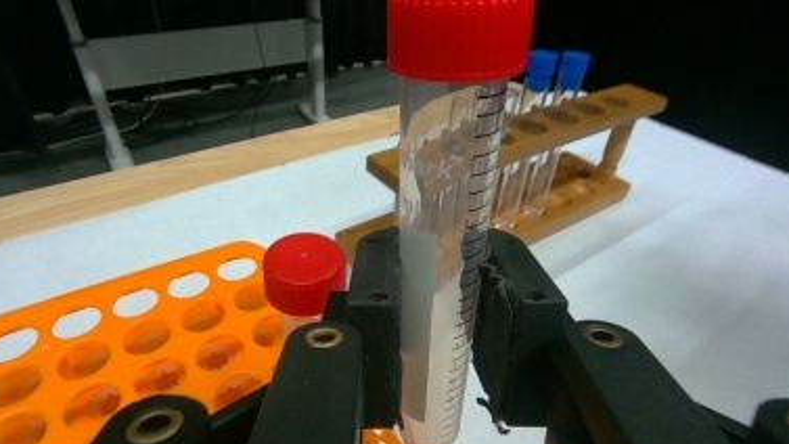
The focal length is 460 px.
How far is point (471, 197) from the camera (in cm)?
6.8
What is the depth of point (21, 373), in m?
0.168
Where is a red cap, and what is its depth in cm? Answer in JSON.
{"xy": [459, 40], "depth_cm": 5.9}
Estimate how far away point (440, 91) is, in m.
0.062
